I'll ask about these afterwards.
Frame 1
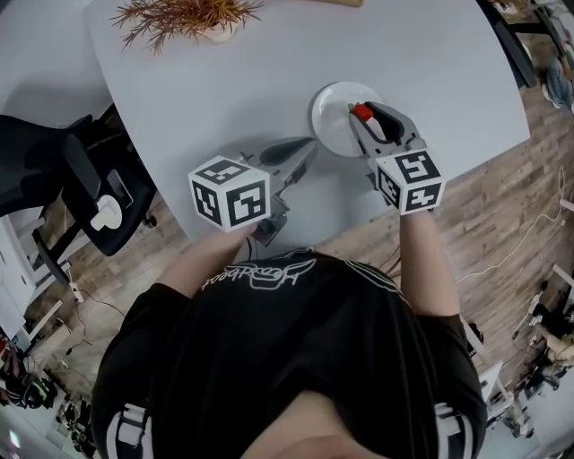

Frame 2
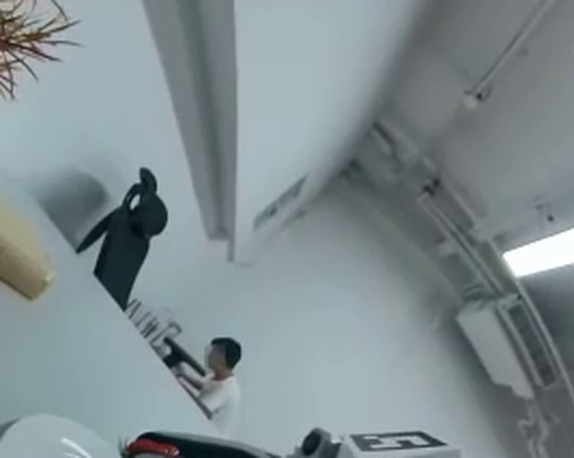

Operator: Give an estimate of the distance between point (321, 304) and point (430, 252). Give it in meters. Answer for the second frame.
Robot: Around 1.34 metres
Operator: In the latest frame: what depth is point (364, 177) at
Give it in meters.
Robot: Around 3.73 metres
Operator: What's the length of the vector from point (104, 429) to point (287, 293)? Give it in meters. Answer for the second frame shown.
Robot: Around 3.12 metres
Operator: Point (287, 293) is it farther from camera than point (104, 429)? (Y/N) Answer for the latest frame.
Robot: Y
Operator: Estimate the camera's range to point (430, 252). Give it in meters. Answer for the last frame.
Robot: Around 3.72 metres
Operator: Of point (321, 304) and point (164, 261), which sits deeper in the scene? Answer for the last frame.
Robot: Point (321, 304)
